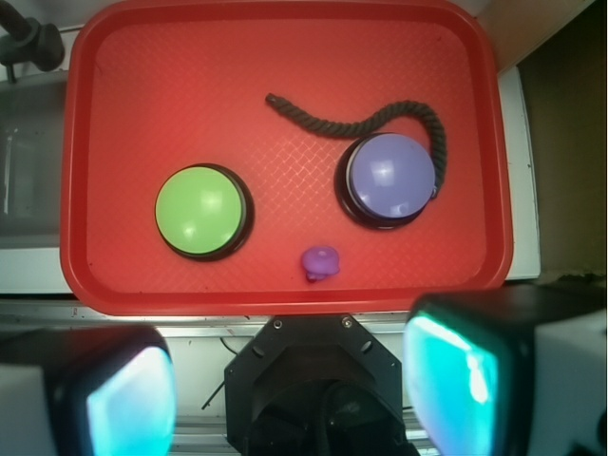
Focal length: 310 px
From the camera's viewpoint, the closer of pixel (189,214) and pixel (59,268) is pixel (189,214).
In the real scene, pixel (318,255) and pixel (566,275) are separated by 23.8 cm, point to point.
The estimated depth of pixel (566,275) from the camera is 27.3 cm.
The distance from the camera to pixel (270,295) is 27.9 cm.
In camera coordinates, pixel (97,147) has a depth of 28.9 cm.
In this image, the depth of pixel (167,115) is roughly 29.2 cm.
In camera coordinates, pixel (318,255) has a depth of 26.2 cm.
